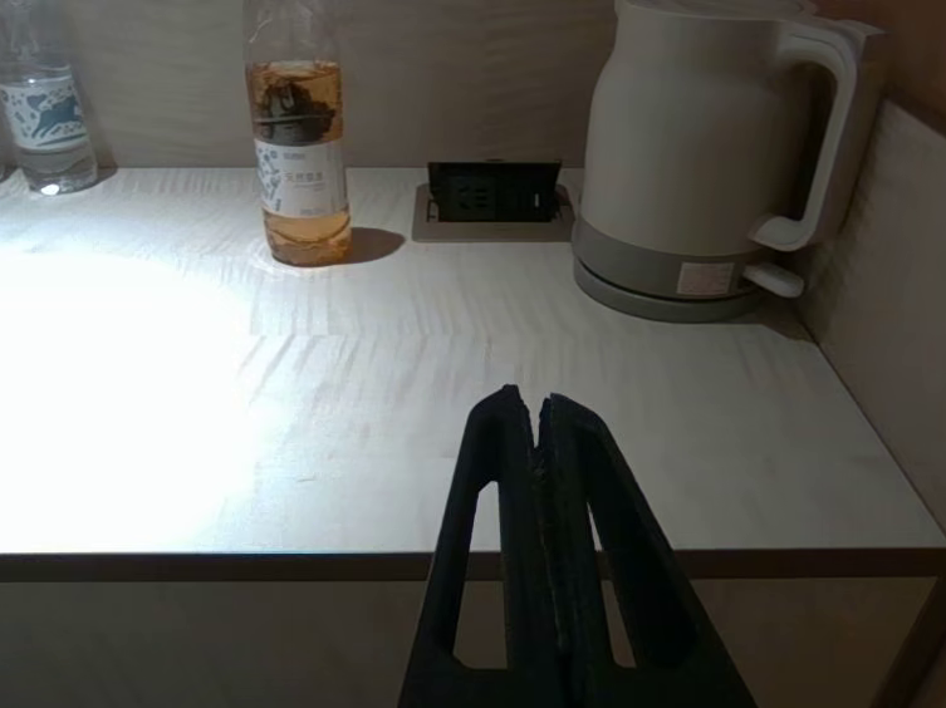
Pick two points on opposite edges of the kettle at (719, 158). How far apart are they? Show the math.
Actual span ≈ 16.8 cm
Endpoints: (588, 135), (853, 182)
Span in the image = √((853 − 588)² + (182 − 135)²) = 269 px
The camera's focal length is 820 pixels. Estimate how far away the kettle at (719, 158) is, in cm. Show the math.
Distance = focal length × actual span / span in the image = 820 × 16.8 / 269 = 51.2 cm
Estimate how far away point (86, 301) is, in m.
0.566
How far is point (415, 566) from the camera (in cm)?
38.3
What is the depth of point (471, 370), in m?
0.503
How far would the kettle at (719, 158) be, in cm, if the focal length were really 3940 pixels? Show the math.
Distance = focal length × actual span / span in the image = 3940 × 16.8 / 269 = 246.1 cm
